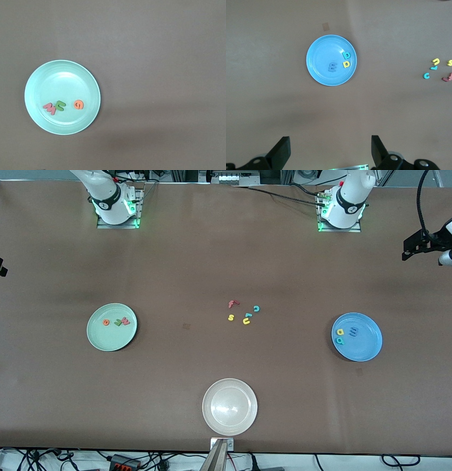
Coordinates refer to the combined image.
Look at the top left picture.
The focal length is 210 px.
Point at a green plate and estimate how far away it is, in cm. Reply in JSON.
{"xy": [63, 79], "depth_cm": 56.1}
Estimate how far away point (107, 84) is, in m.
0.567
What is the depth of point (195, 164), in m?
0.597
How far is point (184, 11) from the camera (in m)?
0.541
